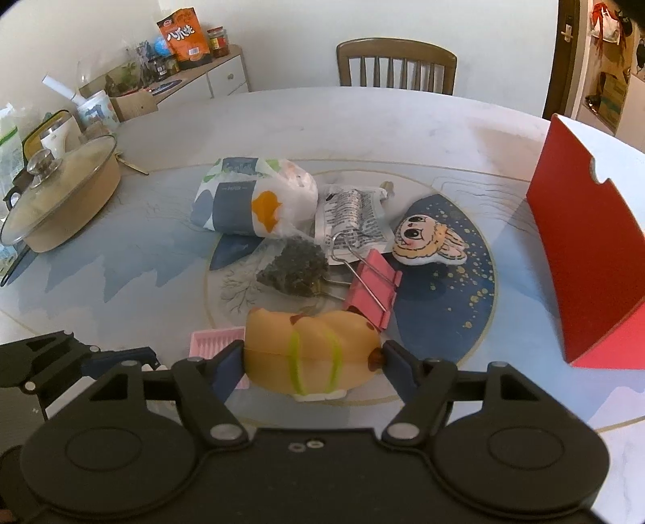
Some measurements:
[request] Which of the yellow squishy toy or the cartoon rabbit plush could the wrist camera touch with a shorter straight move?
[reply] the yellow squishy toy
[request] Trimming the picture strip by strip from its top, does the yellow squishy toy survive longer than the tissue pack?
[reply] yes
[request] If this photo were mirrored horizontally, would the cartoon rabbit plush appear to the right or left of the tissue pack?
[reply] left
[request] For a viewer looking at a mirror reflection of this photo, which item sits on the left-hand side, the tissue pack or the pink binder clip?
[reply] the pink binder clip
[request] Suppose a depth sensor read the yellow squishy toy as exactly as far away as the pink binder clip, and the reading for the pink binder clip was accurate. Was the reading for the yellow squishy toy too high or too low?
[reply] too high
